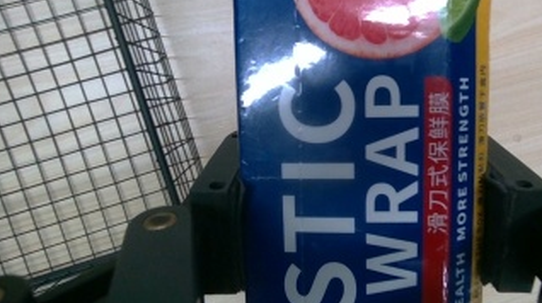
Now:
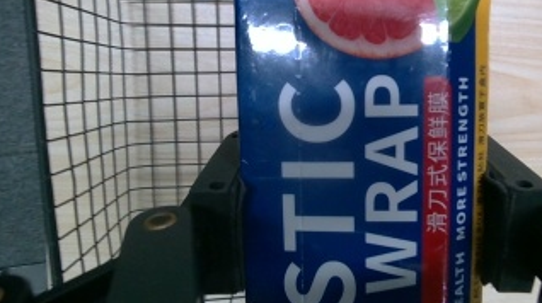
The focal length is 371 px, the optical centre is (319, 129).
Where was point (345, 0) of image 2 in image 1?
moved
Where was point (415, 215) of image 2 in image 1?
moved
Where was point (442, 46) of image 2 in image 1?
moved
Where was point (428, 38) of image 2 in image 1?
moved
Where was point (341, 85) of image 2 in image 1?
moved
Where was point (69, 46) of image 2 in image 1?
out of view
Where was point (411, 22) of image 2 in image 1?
moved
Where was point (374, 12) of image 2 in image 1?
moved
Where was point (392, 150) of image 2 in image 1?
moved
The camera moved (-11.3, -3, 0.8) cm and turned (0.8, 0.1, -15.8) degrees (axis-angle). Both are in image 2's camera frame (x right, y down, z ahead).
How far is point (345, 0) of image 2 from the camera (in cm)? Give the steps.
Match in image 1: it moved, so can't triangulate
Estimated depth ≈ 6.4 cm
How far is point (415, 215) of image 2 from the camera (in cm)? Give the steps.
Match in image 1: it moved, so can't triangulate
Estimated depth ≈ 6.8 cm
